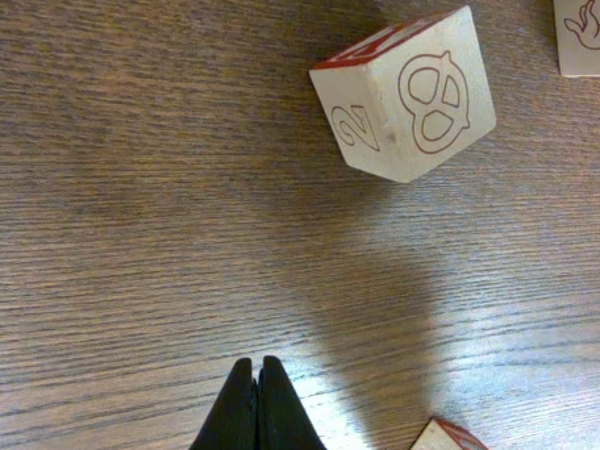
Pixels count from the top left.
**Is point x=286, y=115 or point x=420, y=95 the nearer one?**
Point x=420, y=95.

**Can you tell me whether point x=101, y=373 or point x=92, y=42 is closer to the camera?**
Point x=92, y=42.

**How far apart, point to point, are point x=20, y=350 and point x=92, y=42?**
Roughly 3.3 in.

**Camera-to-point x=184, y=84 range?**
Roughly 4.3 in.

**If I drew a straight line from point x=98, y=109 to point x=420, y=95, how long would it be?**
Roughly 3.0 in.

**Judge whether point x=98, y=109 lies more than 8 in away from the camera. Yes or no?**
No.

